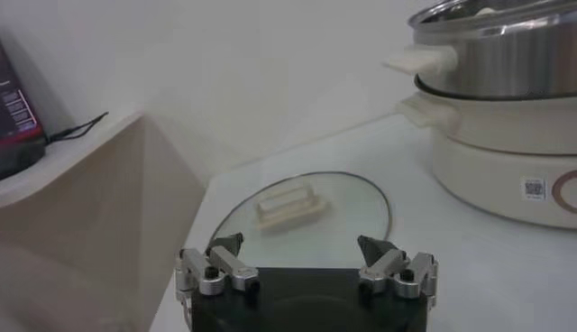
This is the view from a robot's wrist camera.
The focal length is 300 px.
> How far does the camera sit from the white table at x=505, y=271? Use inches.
Depth: 11in.
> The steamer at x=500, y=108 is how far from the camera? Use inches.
Maybe 10in.
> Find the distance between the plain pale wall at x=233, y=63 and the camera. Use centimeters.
About 61cm from the camera.
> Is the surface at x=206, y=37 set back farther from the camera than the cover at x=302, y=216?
Yes.
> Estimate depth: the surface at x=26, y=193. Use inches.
Roughly 14in.
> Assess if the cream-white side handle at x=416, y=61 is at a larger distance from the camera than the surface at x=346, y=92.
No.
